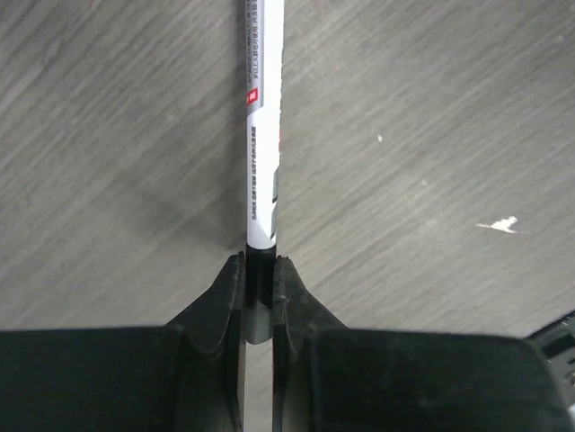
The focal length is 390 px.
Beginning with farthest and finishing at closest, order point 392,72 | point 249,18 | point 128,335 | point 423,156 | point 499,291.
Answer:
point 499,291 → point 423,156 → point 392,72 → point 249,18 → point 128,335

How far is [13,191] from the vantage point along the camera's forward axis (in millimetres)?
123

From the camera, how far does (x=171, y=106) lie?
4.75 inches

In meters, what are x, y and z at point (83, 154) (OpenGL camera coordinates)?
(-0.067, 0.020, -0.122)

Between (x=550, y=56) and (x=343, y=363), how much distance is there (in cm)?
15.4

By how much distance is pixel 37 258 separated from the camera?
13.9 centimetres

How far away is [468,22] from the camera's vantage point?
0.419ft

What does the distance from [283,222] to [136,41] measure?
0.268 ft

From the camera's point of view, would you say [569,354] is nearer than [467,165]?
No

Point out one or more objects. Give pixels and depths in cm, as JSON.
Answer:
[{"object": "white marker", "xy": [262, 135], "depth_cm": 11.7}]

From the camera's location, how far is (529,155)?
0.164m

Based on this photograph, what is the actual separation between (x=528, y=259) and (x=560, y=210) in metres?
0.030

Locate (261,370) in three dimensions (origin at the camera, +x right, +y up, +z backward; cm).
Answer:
(-1.4, -8.2, -20.6)

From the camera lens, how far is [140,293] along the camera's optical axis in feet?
0.522

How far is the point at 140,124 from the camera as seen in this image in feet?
0.398

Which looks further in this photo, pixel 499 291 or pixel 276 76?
pixel 499 291

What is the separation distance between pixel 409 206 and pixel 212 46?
100 millimetres

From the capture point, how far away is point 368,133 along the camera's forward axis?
0.142m
